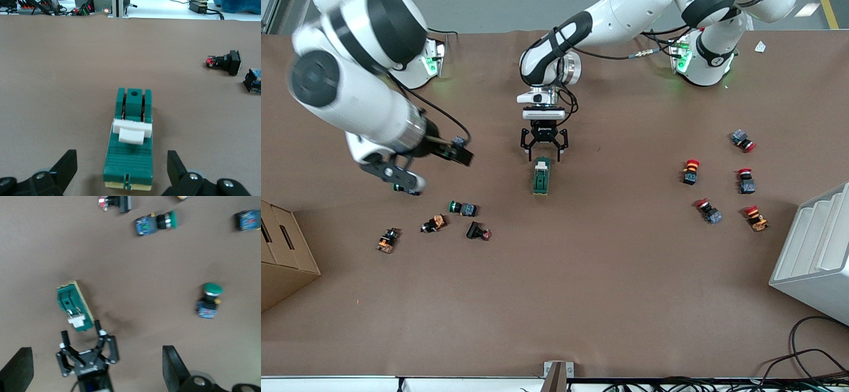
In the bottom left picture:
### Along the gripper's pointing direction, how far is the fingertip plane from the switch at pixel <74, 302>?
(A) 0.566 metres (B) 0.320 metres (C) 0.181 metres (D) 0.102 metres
(B) 0.320 metres

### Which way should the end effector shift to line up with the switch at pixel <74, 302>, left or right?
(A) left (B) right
(A) left

